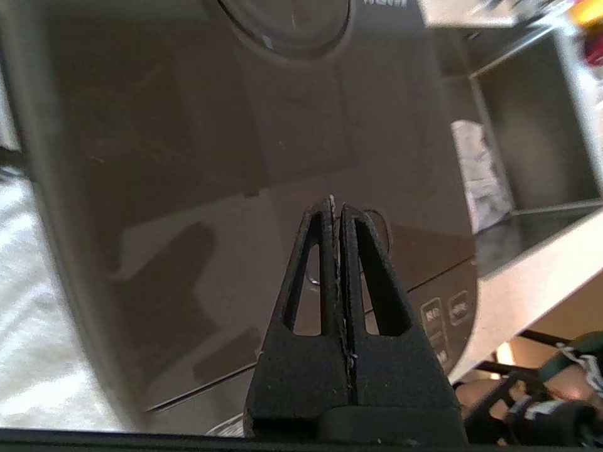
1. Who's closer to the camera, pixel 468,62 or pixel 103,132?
pixel 103,132
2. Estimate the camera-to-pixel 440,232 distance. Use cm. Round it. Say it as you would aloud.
twenty-six centimetres
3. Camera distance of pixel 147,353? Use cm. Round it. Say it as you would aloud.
seventeen centimetres
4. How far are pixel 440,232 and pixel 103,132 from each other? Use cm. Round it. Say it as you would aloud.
twenty centimetres
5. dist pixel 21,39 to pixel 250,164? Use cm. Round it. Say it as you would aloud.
eleven centimetres
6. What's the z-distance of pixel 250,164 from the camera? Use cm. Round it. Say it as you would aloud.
twenty centimetres
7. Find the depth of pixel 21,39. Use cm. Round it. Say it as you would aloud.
sixteen centimetres
